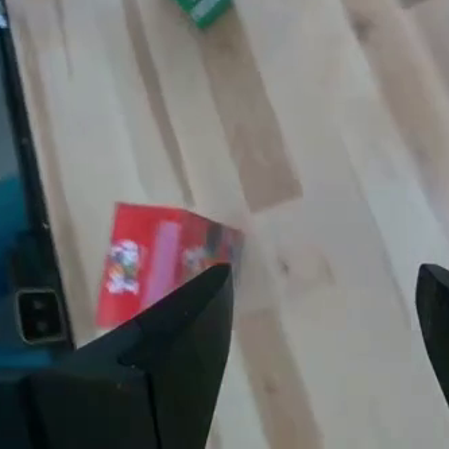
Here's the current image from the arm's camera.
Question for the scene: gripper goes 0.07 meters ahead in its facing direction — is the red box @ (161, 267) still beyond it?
Yep.
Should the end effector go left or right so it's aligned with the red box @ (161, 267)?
Left.
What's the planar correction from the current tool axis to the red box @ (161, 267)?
0.081 meters left; 0.060 meters down.
